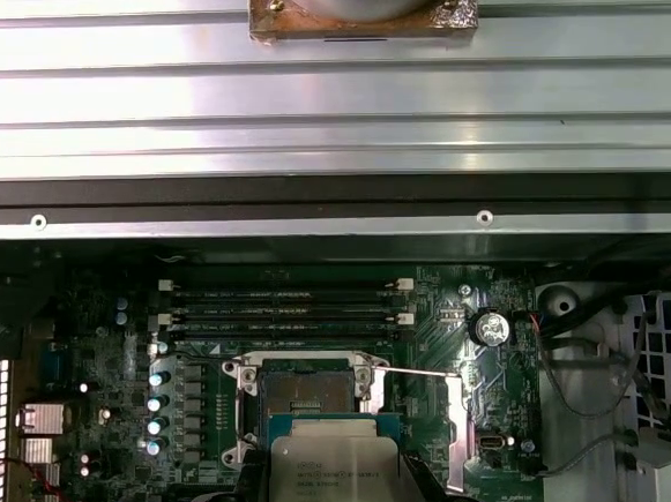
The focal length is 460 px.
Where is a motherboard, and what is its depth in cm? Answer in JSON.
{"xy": [179, 358], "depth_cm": 28.6}
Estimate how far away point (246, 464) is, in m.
0.141
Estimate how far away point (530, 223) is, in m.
0.137
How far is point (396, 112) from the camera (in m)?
0.317
